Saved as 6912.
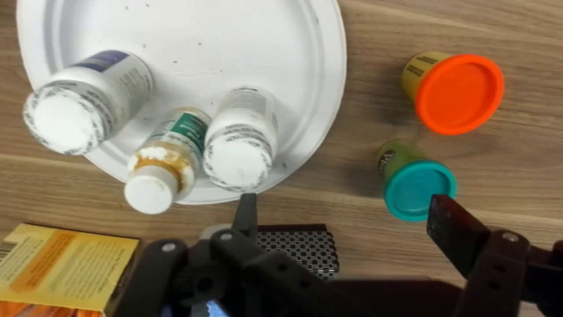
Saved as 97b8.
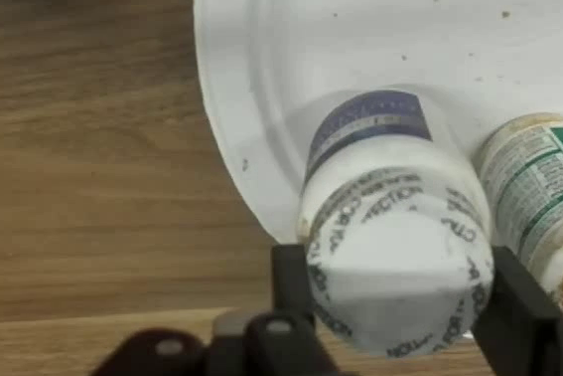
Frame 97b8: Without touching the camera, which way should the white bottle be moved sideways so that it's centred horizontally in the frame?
Left.
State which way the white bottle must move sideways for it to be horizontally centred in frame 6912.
Right.
